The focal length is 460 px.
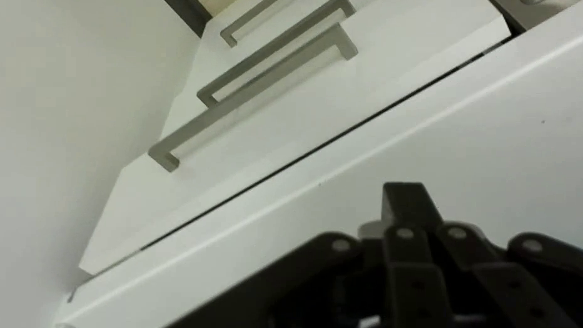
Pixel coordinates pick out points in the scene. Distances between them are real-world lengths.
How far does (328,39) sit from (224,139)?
0.490ft

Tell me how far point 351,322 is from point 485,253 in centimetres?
4.0

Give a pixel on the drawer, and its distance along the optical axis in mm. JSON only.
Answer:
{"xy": [291, 131], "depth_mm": 407}

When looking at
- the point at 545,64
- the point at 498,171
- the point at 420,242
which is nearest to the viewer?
the point at 420,242

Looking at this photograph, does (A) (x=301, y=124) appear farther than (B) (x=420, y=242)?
Yes

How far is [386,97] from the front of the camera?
0.37 metres

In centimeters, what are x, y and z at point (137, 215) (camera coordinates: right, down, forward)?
(-16.0, 5.4, 49.3)

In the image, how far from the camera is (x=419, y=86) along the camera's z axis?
358 mm

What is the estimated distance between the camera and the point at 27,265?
0.48 metres

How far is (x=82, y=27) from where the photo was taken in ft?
2.44

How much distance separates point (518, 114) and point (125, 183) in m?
0.45

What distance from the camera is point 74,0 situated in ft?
2.49

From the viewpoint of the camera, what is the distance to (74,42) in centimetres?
70.9

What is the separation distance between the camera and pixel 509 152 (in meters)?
0.34

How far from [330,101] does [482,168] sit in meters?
0.14

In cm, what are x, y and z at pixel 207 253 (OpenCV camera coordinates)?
(-7.4, 8.0, 41.4)

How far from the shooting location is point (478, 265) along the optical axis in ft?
0.34

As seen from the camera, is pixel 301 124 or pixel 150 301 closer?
pixel 301 124
